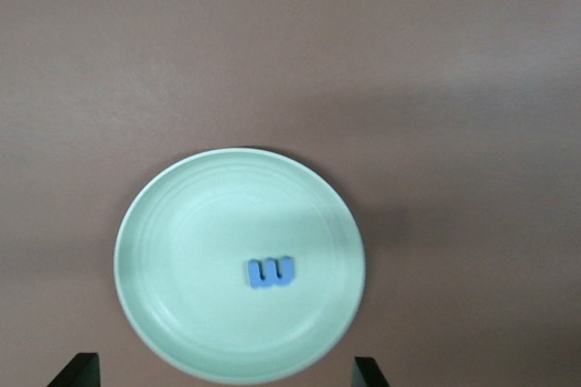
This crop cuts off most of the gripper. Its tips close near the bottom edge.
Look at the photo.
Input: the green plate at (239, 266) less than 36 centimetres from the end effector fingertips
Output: Yes.
